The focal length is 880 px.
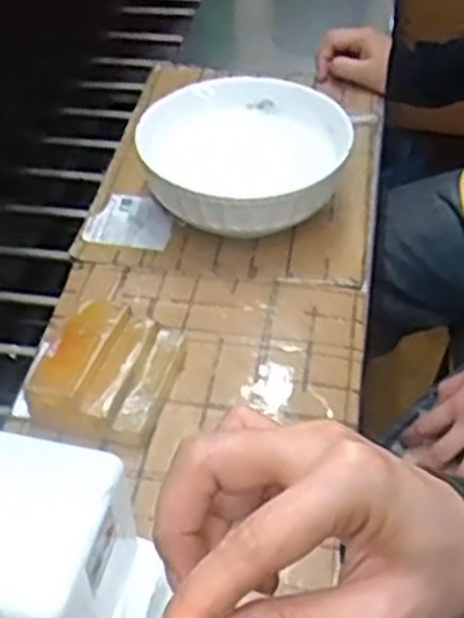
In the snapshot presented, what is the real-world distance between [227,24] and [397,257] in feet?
1.937

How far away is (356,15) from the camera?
1.335m

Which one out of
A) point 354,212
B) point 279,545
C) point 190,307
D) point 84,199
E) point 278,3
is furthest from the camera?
point 278,3

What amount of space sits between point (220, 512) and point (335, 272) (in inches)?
16.95

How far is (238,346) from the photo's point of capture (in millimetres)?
641

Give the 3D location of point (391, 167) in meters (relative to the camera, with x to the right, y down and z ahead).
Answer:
(0.383, -0.338, 2.146)

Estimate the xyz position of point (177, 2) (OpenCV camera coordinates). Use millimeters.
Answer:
(-77, -428, 1240)

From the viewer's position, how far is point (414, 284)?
96.1 centimetres

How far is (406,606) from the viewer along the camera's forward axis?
26.1 centimetres

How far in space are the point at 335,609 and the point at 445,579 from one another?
3.5 cm

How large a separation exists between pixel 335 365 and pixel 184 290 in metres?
0.139

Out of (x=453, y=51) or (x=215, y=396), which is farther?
(x=453, y=51)

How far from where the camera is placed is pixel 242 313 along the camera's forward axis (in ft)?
2.199

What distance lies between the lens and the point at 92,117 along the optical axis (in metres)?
0.977

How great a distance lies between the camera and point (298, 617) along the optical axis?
259mm

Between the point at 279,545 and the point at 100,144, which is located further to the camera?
the point at 100,144

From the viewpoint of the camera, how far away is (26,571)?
0.390 m

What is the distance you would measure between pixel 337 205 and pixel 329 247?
0.179ft

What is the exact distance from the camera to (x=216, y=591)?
9.77 inches

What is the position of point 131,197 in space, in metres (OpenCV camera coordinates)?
(-0.091, -0.100, 0.794)

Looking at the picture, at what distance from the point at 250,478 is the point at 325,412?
32.7cm

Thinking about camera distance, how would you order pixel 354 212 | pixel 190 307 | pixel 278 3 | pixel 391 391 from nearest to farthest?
pixel 190 307
pixel 354 212
pixel 278 3
pixel 391 391

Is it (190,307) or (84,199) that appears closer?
(190,307)
